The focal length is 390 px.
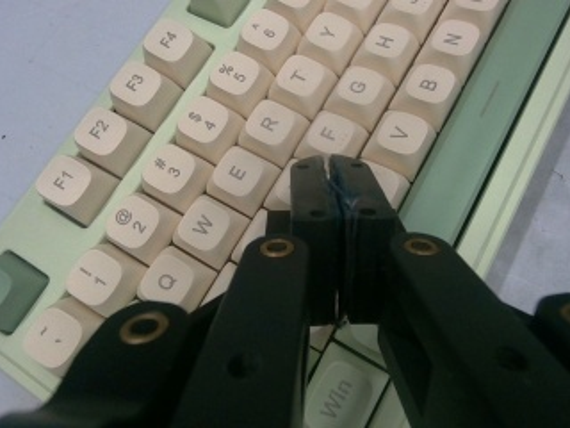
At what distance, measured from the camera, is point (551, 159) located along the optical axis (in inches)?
5.10

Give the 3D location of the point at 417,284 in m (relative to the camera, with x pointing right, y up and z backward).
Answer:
(0.023, -0.012, -0.065)

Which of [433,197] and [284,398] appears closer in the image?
[284,398]

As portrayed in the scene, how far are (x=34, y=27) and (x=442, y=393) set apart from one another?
24.8 cm

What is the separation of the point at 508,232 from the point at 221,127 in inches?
3.95

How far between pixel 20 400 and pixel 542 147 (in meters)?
0.197

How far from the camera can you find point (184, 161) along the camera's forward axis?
0.120m

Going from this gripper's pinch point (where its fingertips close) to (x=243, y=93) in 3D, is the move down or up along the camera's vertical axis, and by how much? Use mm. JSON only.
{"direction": "up", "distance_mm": 34}

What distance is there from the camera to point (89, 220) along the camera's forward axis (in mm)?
126

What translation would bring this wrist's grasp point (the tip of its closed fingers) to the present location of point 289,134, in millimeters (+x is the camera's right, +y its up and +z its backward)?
(-9, 20, -13)

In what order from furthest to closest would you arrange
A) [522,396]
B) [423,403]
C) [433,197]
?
[433,197], [423,403], [522,396]

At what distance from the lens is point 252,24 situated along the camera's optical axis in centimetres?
13.0

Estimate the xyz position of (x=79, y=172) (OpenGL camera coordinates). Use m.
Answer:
(-0.063, 0.013, -0.122)

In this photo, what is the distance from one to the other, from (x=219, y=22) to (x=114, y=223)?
8.1 centimetres

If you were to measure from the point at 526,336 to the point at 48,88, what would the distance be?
8.50 inches

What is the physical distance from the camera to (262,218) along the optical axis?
0.114 metres

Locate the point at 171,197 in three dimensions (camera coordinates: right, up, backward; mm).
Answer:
(-34, 5, -118)

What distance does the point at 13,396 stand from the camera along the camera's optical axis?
14.4cm

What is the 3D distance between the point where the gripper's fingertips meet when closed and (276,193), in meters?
0.015

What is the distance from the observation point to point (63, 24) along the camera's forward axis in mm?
203

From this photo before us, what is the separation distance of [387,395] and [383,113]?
82 millimetres

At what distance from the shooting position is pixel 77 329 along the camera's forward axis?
0.361ft

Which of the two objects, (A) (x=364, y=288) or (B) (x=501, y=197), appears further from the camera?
(B) (x=501, y=197)

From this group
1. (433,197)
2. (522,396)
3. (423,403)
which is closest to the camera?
(522,396)

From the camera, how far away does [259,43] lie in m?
0.128

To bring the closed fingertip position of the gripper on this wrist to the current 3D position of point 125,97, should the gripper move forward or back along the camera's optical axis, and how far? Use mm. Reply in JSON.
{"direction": "forward", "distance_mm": 20}

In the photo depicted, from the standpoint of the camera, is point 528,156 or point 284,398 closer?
point 284,398
